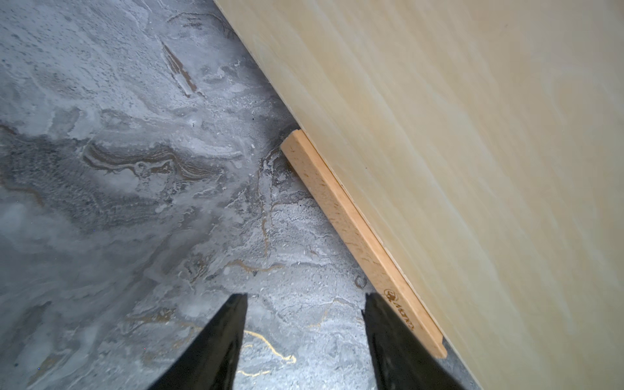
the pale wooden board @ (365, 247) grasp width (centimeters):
2.4
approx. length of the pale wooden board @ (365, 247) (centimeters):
20.4
